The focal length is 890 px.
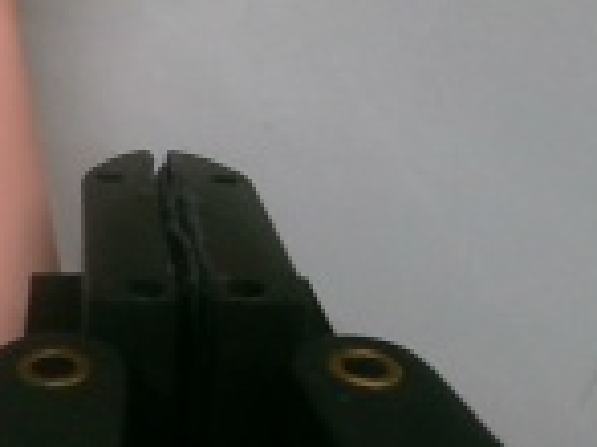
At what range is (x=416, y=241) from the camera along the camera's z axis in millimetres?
141

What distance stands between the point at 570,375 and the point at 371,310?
1.11 inches

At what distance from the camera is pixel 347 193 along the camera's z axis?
0.14 metres

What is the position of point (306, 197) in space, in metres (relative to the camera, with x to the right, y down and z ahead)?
(0.001, -0.004, 0.140)

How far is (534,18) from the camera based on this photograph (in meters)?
0.17

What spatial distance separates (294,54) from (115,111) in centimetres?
3.4

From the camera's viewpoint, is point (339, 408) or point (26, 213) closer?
point (339, 408)

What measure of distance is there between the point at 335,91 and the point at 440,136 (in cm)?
1.8

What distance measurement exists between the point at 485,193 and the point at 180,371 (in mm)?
81

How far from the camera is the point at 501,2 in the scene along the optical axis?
0.567 feet

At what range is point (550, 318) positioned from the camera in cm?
13.9

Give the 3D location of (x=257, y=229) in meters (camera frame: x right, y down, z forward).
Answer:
(-0.004, 0.001, 0.091)

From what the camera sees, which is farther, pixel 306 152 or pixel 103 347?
pixel 306 152

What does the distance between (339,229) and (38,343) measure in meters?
0.07

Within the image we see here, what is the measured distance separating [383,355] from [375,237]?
0.06 metres

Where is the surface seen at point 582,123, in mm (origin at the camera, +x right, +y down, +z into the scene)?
(46, -17, 161)

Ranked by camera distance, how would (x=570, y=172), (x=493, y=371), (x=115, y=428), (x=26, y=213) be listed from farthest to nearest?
1. (x=570, y=172)
2. (x=493, y=371)
3. (x=26, y=213)
4. (x=115, y=428)

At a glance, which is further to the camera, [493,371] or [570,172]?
[570,172]

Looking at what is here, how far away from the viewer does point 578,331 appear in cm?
14.0

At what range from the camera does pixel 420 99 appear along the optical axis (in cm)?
15.6

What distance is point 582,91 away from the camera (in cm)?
16.5

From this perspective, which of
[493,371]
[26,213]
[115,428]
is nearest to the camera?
[115,428]

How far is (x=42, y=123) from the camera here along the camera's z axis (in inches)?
5.31
